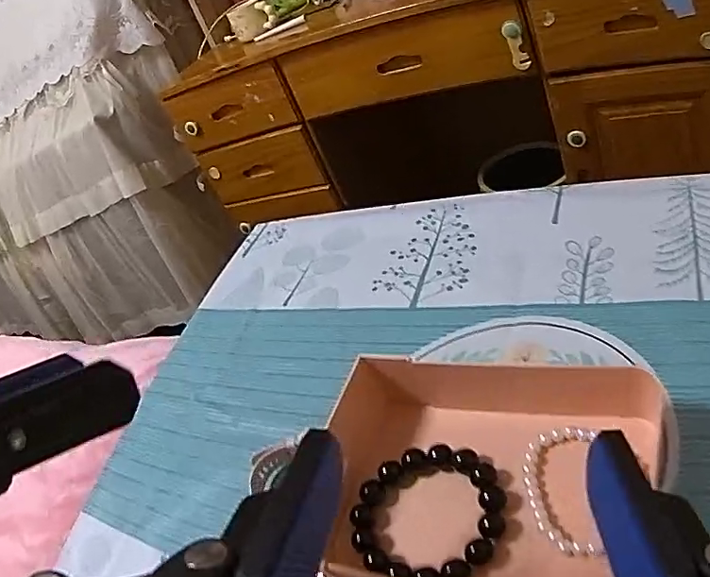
Prompt: Work out whether pixel 452,493 or pixel 426,36 is the more distant one. Reply in plain English.
Response: Pixel 426,36 is further.

Prompt: Find the distance between pixel 428,72 and the camera. Roughly is fine. Reply in plain English.
Response: Roughly 978 millimetres from the viewpoint.

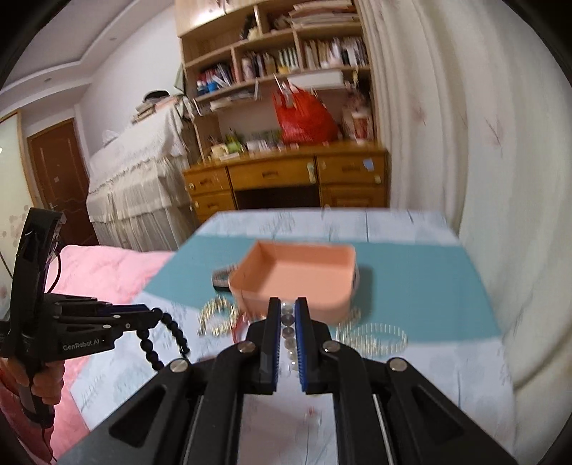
Prompt: Work out whether pixel 192,148 or pixel 312,136 is the more distant one. Reply in plain English.
Response: Pixel 192,148 is further.

Prompt: Find the distance between pixel 154,140 and the camera. Roughly is fine. Reply in plain English.
Response: Roughly 1188 millimetres from the viewpoint.

